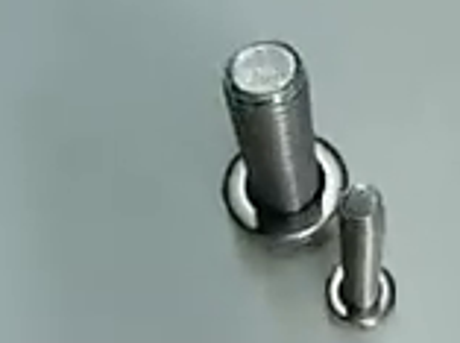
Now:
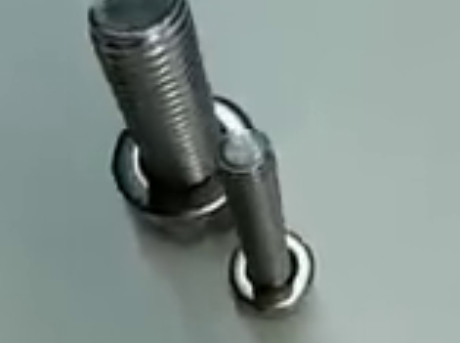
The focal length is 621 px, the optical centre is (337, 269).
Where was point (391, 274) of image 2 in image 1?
[459, 298]
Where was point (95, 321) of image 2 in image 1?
[197, 327]
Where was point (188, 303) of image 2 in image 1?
[281, 312]
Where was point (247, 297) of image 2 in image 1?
[340, 314]
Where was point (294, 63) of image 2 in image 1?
[377, 105]
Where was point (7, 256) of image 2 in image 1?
[115, 266]
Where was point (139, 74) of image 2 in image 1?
[262, 125]
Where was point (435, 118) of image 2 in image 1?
out of view
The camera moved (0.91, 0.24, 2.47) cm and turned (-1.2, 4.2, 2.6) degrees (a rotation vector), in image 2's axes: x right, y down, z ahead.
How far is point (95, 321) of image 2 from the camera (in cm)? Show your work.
Same point in image 1: (197, 327)
Lens distortion: too large to triangulate
Estimated depth ≈ 15.1 cm
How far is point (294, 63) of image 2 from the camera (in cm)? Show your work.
Same point in image 1: (377, 105)
Lens distortion: too large to triangulate
Estimated depth ≈ 18.3 cm
